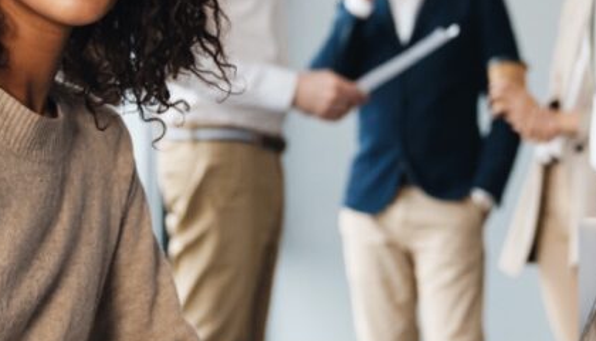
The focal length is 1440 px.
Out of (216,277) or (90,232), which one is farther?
(216,277)

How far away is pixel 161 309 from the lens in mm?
1481

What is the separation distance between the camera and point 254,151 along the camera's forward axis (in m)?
3.13

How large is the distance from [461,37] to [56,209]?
9.21 ft

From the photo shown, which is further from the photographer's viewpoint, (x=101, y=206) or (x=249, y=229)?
(x=249, y=229)

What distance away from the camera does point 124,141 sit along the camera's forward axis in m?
1.49

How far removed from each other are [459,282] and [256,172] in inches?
34.9

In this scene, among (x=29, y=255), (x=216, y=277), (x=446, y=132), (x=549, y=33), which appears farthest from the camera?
(x=549, y=33)

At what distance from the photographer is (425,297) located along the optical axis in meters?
3.85

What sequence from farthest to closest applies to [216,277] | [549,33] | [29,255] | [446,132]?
[549,33] → [446,132] → [216,277] → [29,255]

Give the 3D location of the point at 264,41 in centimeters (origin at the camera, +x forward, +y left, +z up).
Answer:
(316, 7, 28)

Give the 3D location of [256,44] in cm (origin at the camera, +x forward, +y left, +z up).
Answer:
(314, 9, 27)

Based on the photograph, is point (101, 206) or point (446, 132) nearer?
point (101, 206)

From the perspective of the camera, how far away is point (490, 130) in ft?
12.8

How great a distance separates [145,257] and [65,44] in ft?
0.78

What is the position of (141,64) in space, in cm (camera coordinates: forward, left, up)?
(159, 17, 12)

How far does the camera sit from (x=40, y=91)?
1403 millimetres

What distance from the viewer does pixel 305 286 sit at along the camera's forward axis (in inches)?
256

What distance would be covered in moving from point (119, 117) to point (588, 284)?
22.1 inches

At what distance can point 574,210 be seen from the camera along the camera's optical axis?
10.7 ft

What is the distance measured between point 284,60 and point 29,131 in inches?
78.3

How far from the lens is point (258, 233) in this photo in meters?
3.13

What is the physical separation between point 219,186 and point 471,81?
1.16m
